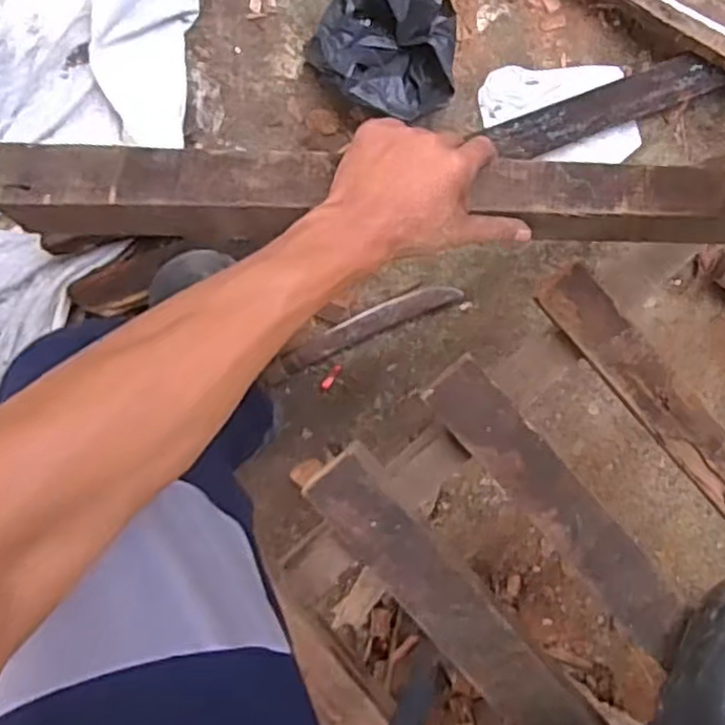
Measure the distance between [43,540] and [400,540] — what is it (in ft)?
1.411

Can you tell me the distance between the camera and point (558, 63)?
86.5 cm

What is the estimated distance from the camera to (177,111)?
0.927 m

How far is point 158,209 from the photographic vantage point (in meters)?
0.508

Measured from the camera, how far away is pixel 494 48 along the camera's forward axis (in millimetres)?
870

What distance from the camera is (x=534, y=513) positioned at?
2.237ft

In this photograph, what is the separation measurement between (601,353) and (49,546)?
47.3 cm

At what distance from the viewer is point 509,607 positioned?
104.3 centimetres

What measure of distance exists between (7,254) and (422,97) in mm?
548

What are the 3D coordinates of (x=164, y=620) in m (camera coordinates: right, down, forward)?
(-0.096, 0.132, 0.456)

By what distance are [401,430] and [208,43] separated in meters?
0.574

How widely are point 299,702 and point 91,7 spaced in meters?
0.777

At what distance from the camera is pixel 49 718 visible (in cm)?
44.4

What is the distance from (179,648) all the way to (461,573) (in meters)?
0.320

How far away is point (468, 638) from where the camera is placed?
27.92 inches

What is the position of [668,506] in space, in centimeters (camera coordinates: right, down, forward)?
(44.6, 20.4, 98.7)

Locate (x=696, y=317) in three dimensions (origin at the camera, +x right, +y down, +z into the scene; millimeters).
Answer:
(476, -60, 920)

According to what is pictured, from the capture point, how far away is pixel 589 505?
68.0 cm
